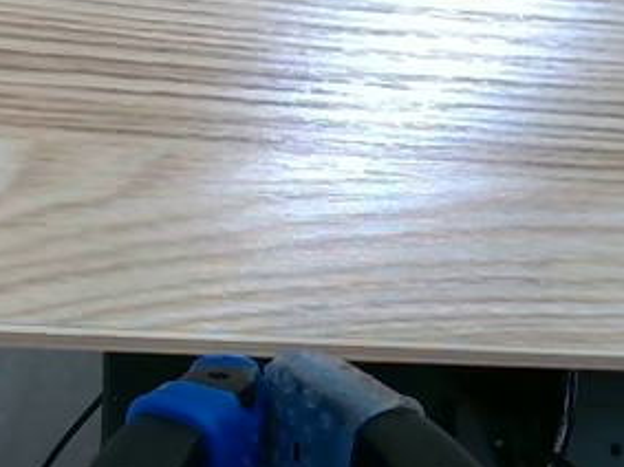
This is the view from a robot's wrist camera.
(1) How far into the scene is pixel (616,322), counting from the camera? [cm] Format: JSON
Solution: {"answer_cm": 17.7}
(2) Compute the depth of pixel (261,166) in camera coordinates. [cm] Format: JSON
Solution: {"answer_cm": 16.4}
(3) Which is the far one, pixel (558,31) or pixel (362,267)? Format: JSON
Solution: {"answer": "pixel (558,31)"}
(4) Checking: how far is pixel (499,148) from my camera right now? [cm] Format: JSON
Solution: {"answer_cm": 18.0}
